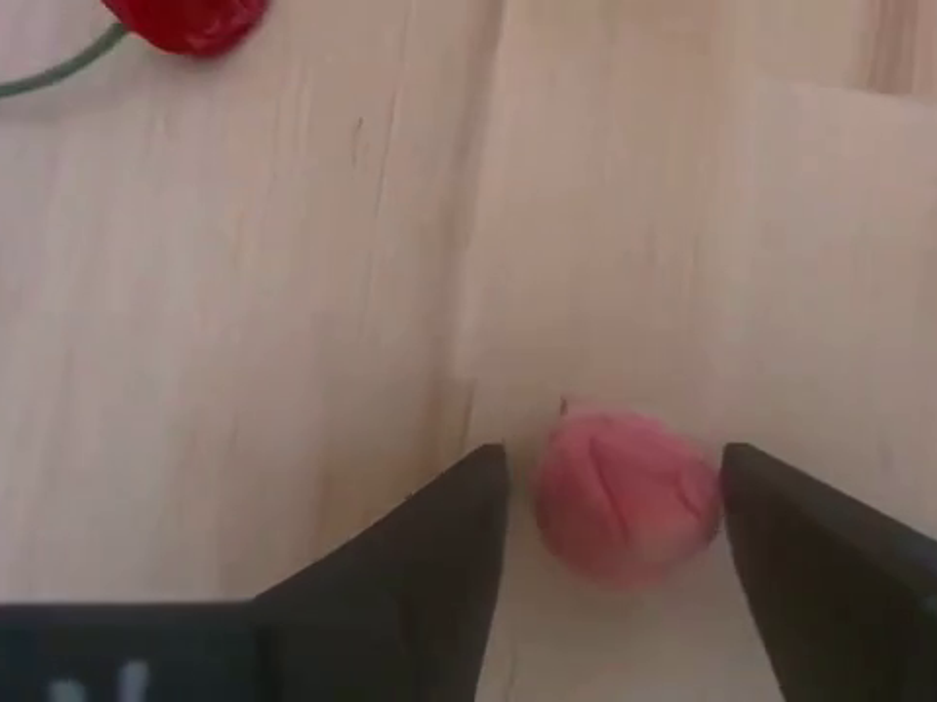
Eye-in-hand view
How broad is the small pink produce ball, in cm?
3.1

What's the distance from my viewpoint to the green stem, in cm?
11.2

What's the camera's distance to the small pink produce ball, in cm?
9.9

